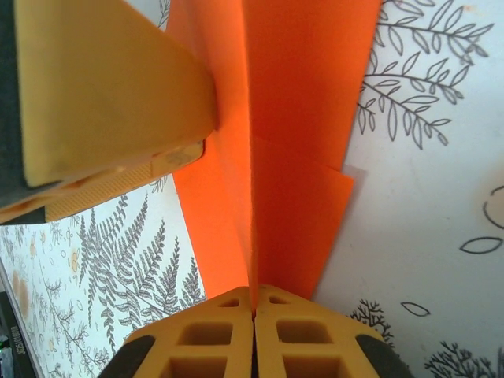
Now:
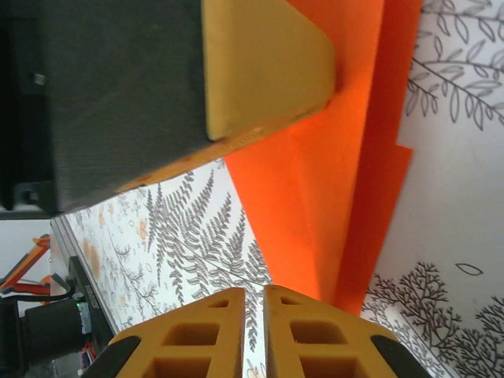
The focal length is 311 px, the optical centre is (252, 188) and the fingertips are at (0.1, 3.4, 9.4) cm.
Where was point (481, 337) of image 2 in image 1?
out of view
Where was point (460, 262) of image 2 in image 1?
[405, 301]
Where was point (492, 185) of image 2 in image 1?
[434, 211]
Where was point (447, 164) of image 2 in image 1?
[387, 188]
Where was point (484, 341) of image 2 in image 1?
out of view
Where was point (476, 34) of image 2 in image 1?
[411, 45]
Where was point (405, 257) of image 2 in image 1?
[348, 294]
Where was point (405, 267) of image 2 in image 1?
[347, 306]
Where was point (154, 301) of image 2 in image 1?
[84, 344]
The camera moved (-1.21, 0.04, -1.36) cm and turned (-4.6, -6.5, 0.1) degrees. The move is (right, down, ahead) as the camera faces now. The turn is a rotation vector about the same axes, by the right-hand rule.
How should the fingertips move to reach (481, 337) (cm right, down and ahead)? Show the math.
Same point in image 1: out of view, so can't triangulate
Depth by eye ≈ 7.8 cm
Right of the camera = (x - centre x) * depth / focal length = (481 - 252) * 7.8 / 311 = 5.7 cm
Down from the camera = (y - centre y) * depth / focal length = (337 - 188) * 7.8 / 311 = 3.7 cm
From the fingertips = (right, down, depth) - fingertips = (5.7, 3.7, 7.8) - (0.1, 3.4, 9.4) = (5.6, 0.3, -1.6) cm
Between the fingers? no
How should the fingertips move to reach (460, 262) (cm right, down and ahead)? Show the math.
Same point in image 1: (405, 301)
Lens distortion: small
With the camera's turn undone = (405, 301) rotated by (4.6, 6.5, -0.1) degrees = (447, 279)
Parallax in y = 279 - 262 = 17 px
Pixels from centre = 279 - 188 = 91 px
Depth = (focal length * move down - pixels from centre * move ahead) / parallax = (311 * 0.04 - 91 * (-1.36)) / 17 = (12.44 - (-123.76)) / 17 = 136.2 / 17 = 8.0 cm
Right of the camera = (x - centre x) * depth / focal length = (460 - 252) * 8.0 / 311 = 5.4 cm
Down from the camera = (y - centre y) * depth / focal length = (262 - 188) * 8.0 / 311 = 1.9 cm
From the fingertips = (right, down, depth) - fingertips = (5.4, 1.9, 8.0) - (0.1, 3.4, 9.4) = (5.3, -1.5, -1.4) cm
Between the fingers? no
